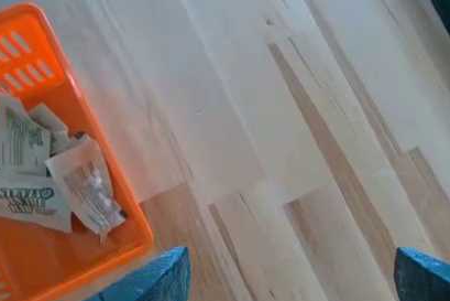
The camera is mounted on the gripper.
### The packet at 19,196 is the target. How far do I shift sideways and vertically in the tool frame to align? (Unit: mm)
163mm to the left; 20mm down

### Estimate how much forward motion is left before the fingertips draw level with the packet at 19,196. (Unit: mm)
113mm

